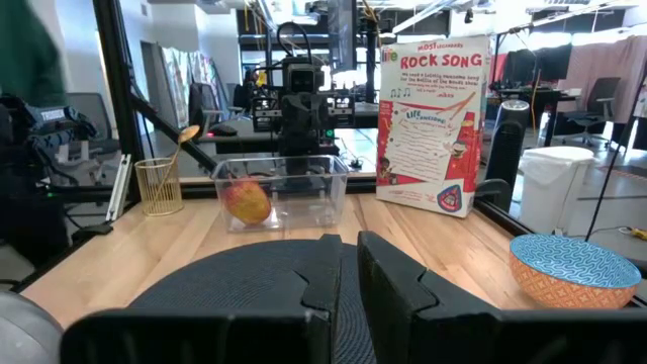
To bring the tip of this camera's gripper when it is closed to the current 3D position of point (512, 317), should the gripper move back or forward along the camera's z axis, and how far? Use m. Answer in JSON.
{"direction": "back", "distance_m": 0.073}

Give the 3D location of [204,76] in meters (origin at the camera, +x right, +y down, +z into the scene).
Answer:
(-1.822, -1.676, 5.088)

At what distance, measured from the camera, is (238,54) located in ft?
16.62

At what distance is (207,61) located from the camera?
5042 mm

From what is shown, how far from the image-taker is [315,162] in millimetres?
698

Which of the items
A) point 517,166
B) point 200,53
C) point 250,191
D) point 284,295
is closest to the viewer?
point 284,295

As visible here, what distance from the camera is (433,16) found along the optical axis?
16.035 ft

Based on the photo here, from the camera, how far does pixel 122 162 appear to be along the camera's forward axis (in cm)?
70.0

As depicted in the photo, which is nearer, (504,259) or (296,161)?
(504,259)

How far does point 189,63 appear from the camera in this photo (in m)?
5.01

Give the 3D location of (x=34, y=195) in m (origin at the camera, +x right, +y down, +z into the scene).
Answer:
(-0.651, 0.027, 0.735)

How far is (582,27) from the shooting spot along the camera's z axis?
4.31 m

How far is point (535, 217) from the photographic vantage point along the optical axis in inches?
100.43

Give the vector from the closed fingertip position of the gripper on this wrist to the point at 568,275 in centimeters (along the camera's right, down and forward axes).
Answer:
(27.0, 8.6, 25.7)

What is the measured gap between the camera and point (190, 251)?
51.4 cm

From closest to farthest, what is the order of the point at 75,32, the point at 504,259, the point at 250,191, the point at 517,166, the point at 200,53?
the point at 504,259 → the point at 250,191 → the point at 517,166 → the point at 75,32 → the point at 200,53

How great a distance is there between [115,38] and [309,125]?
436mm

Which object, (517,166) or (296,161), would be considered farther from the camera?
(517,166)

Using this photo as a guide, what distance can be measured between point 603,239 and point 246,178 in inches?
124.17

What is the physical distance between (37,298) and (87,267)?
0.08 metres

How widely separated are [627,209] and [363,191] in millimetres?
3711

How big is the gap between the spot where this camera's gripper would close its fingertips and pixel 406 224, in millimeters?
520

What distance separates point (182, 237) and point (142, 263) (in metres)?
0.09

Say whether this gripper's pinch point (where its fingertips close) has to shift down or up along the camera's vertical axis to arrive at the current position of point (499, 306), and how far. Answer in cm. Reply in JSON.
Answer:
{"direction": "down", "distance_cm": 12.4}

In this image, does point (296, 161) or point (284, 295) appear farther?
point (296, 161)

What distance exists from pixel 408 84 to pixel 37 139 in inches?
31.26

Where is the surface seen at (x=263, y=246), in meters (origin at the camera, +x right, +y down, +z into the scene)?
(-0.093, 0.101, 0.525)
